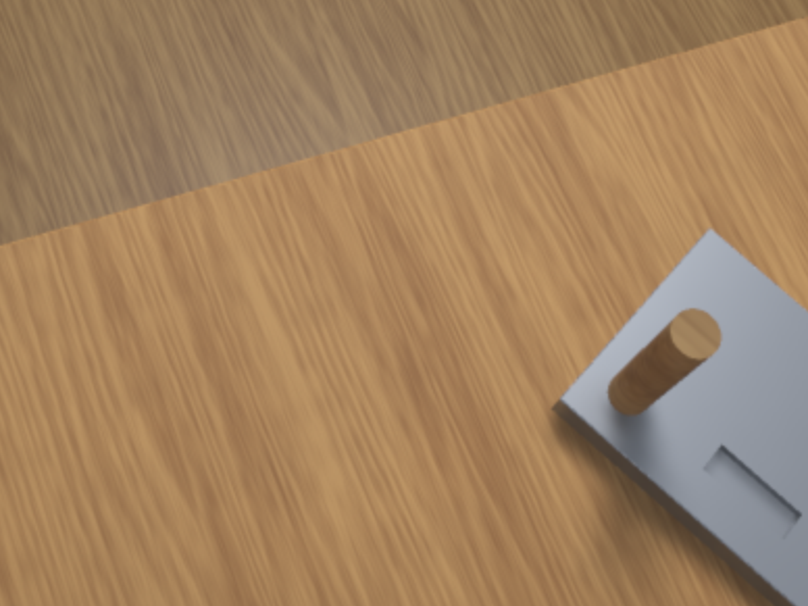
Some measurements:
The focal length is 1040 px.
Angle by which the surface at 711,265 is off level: 0°
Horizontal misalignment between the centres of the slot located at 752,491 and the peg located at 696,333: 6.0 cm
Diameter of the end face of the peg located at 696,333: 1.7 cm
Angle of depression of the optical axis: 67°
